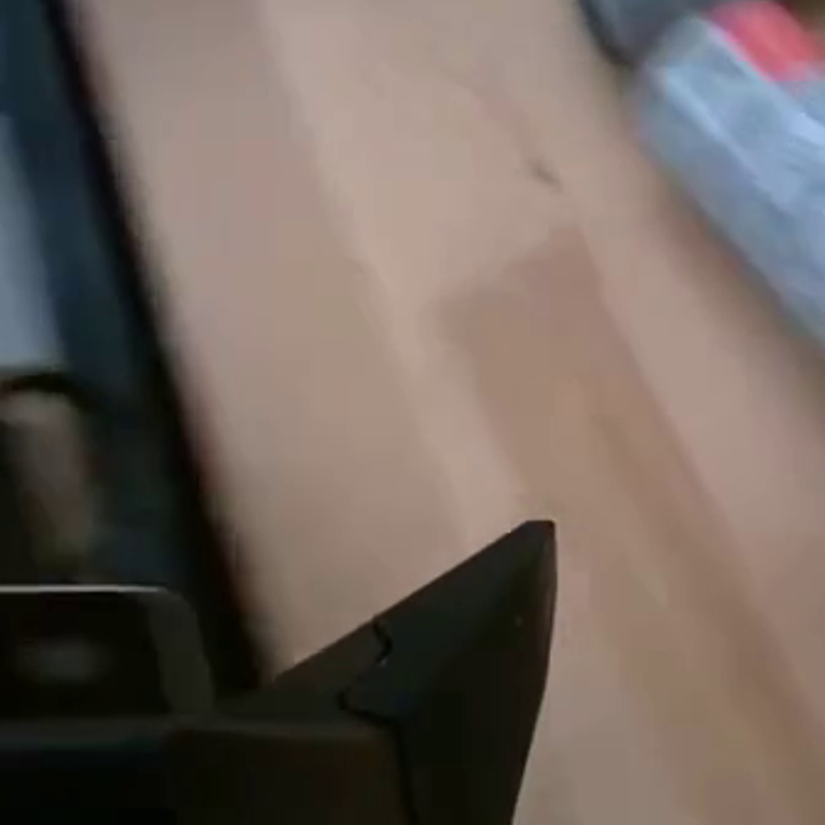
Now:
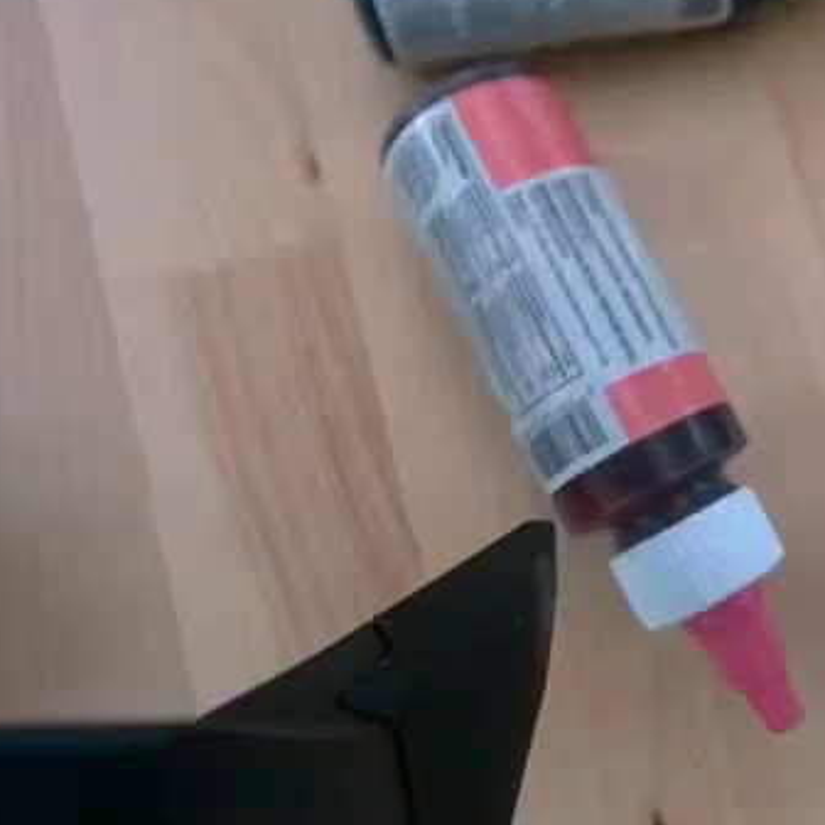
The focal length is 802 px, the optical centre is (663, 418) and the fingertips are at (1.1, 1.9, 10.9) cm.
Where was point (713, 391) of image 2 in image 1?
out of view
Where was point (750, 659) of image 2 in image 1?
out of view
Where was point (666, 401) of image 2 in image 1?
out of view
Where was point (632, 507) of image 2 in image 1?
out of view
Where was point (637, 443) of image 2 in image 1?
out of view
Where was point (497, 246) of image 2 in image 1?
[783, 145]
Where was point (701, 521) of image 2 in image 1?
out of view
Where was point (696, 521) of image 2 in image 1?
out of view
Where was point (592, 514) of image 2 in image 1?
out of view
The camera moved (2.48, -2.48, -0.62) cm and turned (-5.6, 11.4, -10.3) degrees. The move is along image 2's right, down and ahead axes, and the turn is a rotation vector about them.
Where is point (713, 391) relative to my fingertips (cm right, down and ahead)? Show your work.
Same point in image 1: out of view, so can't triangulate
Depth by eye ≈ 13.2 cm
Right of the camera = (x - centre x) · depth / focal length = (713 - 663) · 13.2 / 802 = 0.8 cm
Down from the camera = (y - centre y) · depth / focal length = (391 - 418) · 13.2 / 802 = -0.4 cm
Offset = (right, down, depth) - fingertips = (0.8, -0.4, 13.2) - (1.1, 1.9, 10.9) = (-0.3, -2.3, 2.3) cm
Between the fingers? no
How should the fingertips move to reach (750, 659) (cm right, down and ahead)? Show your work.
Same point in image 1: out of view, so can't triangulate
Depth by eye ≈ 13.0 cm
Right of the camera = (x - centre x) · depth / focal length = (750 - 663) · 13.0 / 802 = 1.4 cm
Down from the camera = (y - centre y) · depth / focal length = (659 - 418) · 13.0 / 802 = 3.9 cm
Offset = (right, down, depth) - fingertips = (1.4, 3.9, 13.0) - (1.1, 1.9, 10.9) = (0.3, 2.0, 2.1) cm
Between the fingers? no
